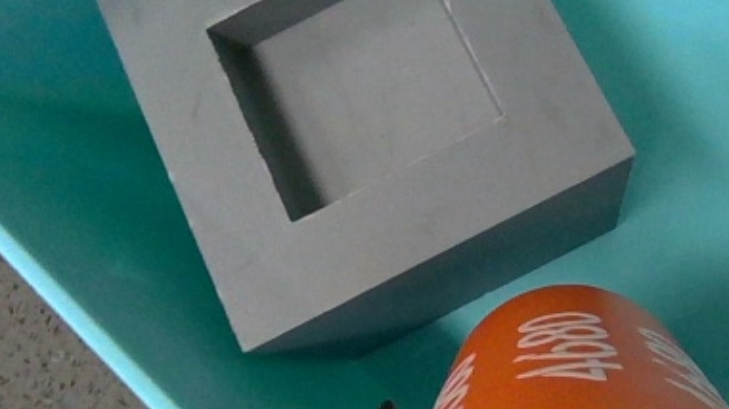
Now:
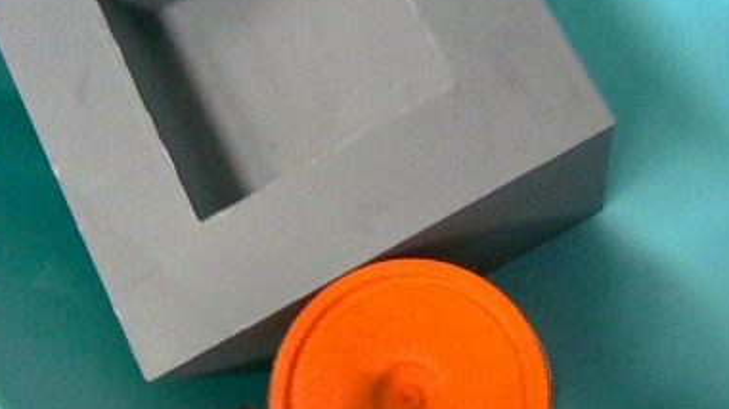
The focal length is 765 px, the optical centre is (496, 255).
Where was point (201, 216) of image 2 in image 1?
[292, 218]
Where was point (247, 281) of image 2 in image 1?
[330, 273]
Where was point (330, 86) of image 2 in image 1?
[397, 115]
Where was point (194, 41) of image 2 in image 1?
[283, 72]
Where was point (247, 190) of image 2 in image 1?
[328, 198]
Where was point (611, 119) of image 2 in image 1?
[632, 150]
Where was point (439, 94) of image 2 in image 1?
[491, 125]
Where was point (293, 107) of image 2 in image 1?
[366, 131]
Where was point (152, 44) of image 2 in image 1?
[249, 74]
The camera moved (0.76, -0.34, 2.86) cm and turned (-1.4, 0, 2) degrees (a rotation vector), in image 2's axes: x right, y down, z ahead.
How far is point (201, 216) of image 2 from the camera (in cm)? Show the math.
Match in image 1: (292, 218)
Lens distortion: small
Corrected for the turn = (292, 218) rotated by (1.4, 0, -2) degrees = (290, 206)
Disparity in x = 290 - 201 = 89 px
Pixels from centre = 290 - 496 = -206 px
Depth = (focal length × move right - pixels from centre × move ahead) / disparity = (765 × 0.76 - (-206) × 2.86) / 89 = (581.4 - (-589.16)) / 89 = 1170.56 / 89 = 13.2 cm
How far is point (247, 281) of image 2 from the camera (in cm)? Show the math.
Match in image 1: (330, 273)
Lens distortion: small
Corrected for the turn = (330, 273) rotated by (1.4, 0, -2) degrees = (330, 260)
Disparity in x = 330 - 247 = 83 px
Pixels from centre = 330 - 496 = -166 px
Depth = (focal length × move right - pixels from centre × move ahead) / disparity = (765 × 0.76 - (-166) × 2.86) / 83 = (581.4 - (-474.76)) / 83 = 1056.16 / 83 = 12.7 cm
